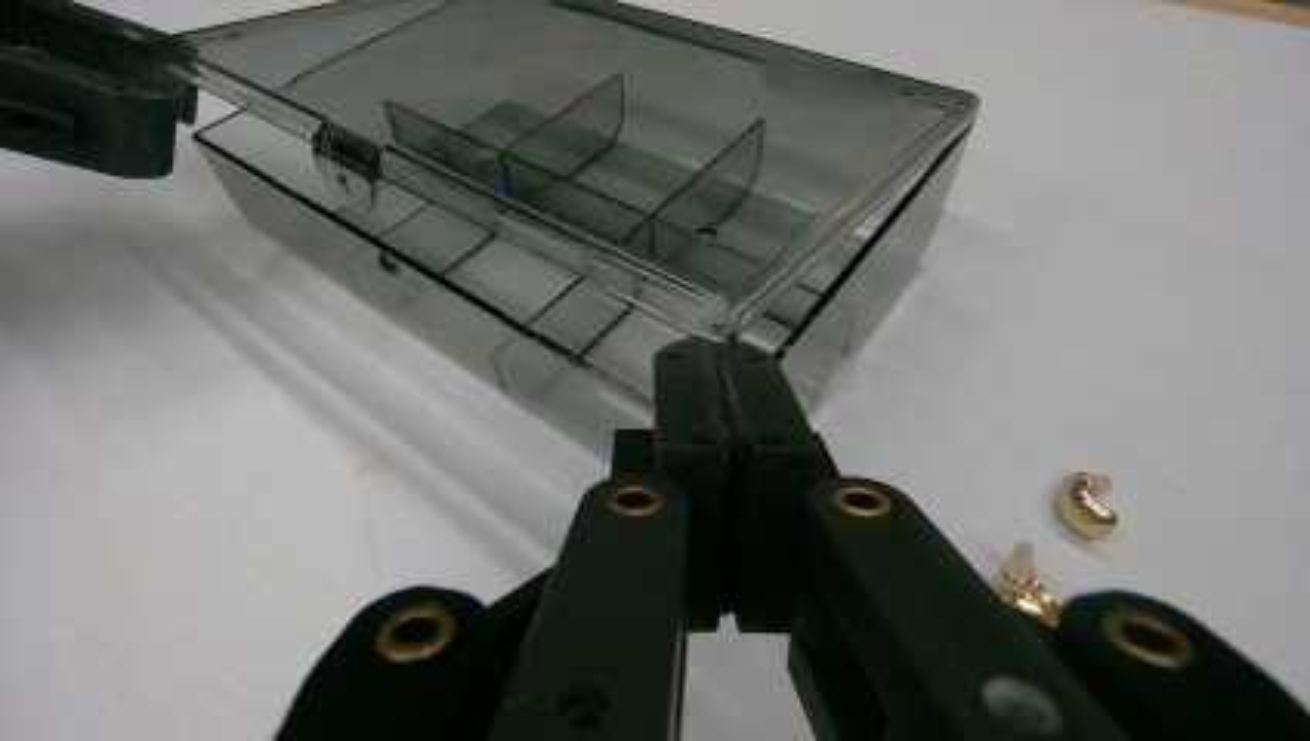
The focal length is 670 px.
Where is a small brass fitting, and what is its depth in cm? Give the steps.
Position in the image: (1086, 514)
Opposite edges: (1087, 473), (1087, 538)
Size in the image = 538 - 473 = 65 px
Physical size: about 1.4 cm
Depth = focal length * physical size / size in the image = 670 * 1.4 / 65 = 14.4 cm
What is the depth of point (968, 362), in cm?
18.0
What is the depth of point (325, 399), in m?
0.184
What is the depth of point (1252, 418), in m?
0.164
